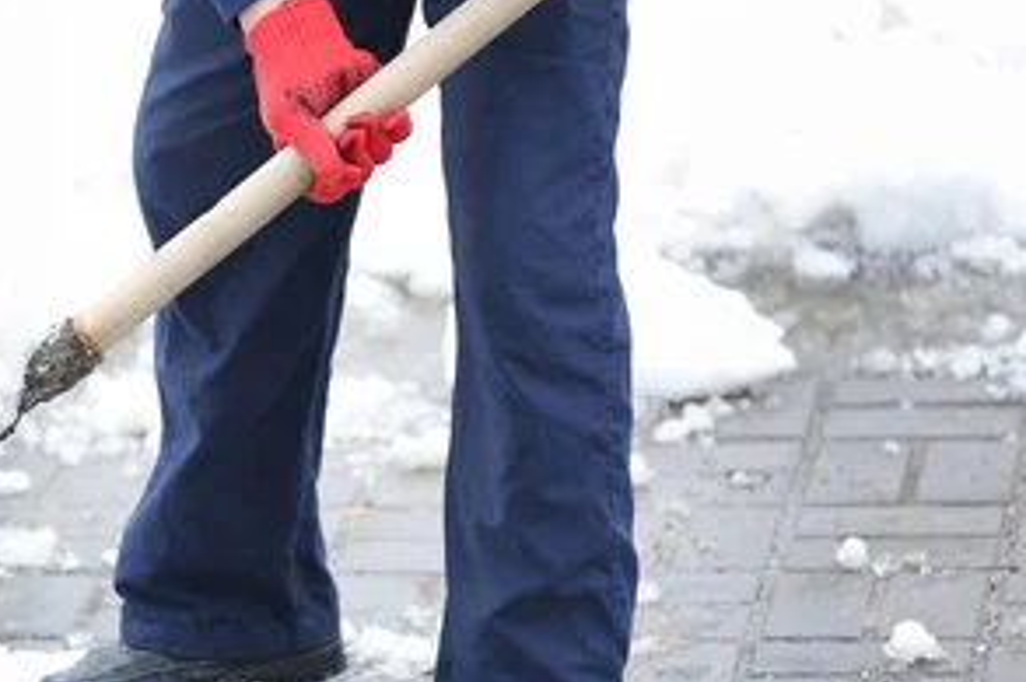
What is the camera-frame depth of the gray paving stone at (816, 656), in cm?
824.2
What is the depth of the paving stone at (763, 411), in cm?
964.8
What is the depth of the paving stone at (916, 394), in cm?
964.5
